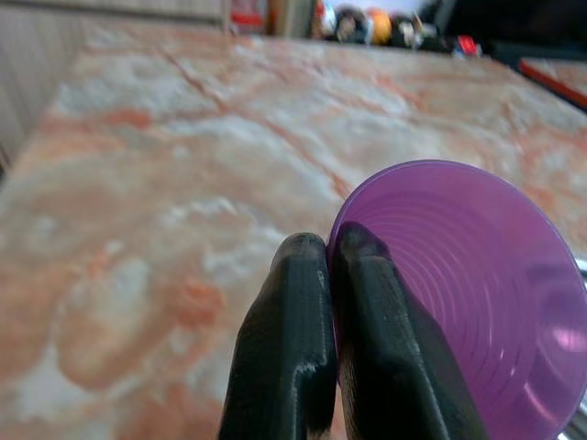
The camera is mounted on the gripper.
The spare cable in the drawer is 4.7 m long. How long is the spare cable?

The spare cable is 4.7 m long.

Is distance camera to pixel <171, 79> smaller than 100 cm? Yes or no?

yes

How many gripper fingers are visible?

Two fingers

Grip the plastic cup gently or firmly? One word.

Gently

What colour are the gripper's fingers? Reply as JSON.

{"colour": "black"}

How far off is the cup @ <458, 294> from whoever took this picture? Round it.

13 cm from the camera.

